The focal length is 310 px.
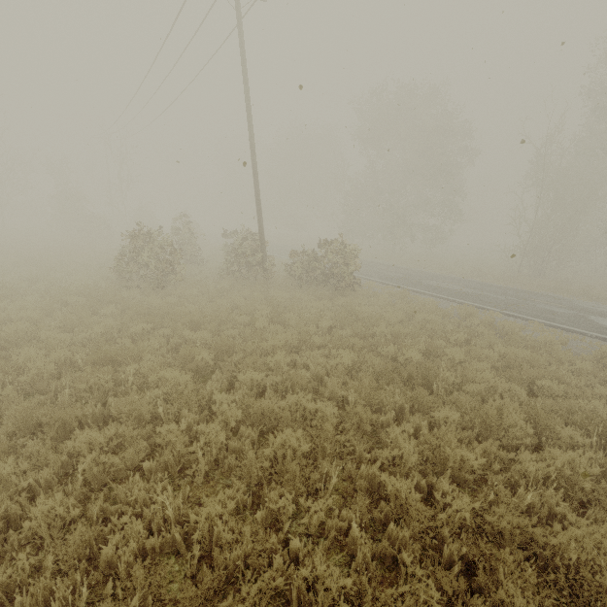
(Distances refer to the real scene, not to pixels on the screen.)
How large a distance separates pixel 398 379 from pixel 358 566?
13.6 ft

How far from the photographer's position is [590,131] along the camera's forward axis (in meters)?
21.9

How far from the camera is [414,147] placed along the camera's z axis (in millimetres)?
28775

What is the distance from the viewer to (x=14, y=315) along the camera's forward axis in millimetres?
9309

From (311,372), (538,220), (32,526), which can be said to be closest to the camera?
(32,526)

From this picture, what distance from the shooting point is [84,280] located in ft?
43.8

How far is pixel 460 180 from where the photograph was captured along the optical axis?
33778 mm

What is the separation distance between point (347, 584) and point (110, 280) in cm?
1444

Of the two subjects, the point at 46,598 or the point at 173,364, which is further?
the point at 173,364

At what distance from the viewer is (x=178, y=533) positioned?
11.2 feet

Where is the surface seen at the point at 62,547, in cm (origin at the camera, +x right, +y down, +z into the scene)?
(-257, 260, 329)

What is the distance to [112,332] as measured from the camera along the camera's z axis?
349 inches

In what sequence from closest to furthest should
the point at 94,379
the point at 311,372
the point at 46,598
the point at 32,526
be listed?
the point at 46,598 < the point at 32,526 < the point at 94,379 < the point at 311,372

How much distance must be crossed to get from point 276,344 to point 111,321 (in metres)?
5.10

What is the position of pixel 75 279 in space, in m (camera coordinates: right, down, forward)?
(-10.27, -1.10, 13.92)

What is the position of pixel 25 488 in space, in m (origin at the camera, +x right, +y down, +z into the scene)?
(-3.64, 2.41, 4.04)

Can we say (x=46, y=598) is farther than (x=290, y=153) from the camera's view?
No

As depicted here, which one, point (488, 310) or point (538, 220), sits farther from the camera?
point (538, 220)

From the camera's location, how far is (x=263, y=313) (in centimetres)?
1058

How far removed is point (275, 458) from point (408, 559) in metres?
2.42
